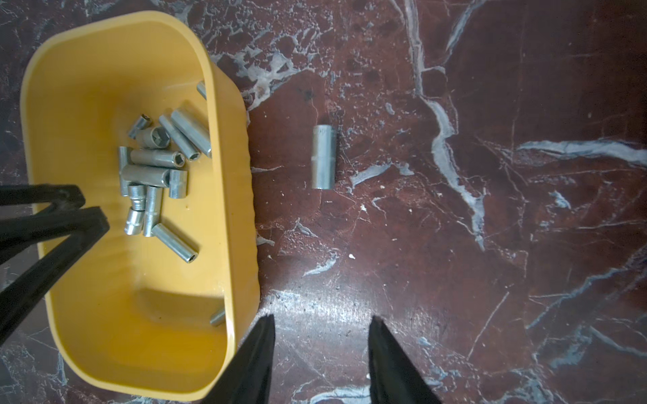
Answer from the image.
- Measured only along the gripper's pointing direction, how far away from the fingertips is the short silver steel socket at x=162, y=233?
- 116 millimetres
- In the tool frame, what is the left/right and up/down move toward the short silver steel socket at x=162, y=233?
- 150 millimetres to the left / 36 millimetres down
